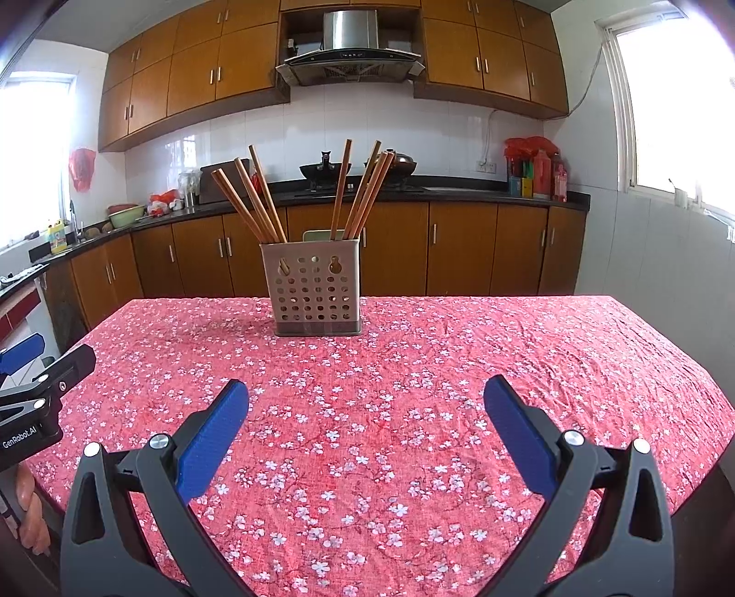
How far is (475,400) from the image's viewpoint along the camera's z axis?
0.926ft

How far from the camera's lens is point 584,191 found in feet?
4.776

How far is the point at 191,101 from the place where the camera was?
49.32 inches

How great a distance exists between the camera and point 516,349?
0.372 meters

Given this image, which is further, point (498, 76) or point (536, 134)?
point (536, 134)

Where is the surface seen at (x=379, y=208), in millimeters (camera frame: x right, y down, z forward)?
(65, -472, 1443)

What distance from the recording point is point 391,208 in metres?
1.443

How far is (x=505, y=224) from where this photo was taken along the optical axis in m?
1.492

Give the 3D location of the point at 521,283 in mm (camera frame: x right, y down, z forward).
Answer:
(1001, -100, 1650)

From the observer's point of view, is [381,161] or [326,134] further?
[326,134]

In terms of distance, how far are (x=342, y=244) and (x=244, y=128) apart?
1991mm

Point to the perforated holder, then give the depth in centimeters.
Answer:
[314, 287], 38.6 centimeters

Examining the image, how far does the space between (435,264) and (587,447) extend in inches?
62.28

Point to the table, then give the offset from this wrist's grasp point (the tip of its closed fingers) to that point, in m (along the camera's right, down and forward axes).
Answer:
(551, 368), offset (0.248, 0.058, 0.188)

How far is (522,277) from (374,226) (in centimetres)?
100.7

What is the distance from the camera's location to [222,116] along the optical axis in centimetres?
163.2

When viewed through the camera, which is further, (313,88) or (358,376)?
(313,88)

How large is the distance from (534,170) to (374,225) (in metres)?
1.243

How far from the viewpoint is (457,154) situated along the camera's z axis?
184.1cm
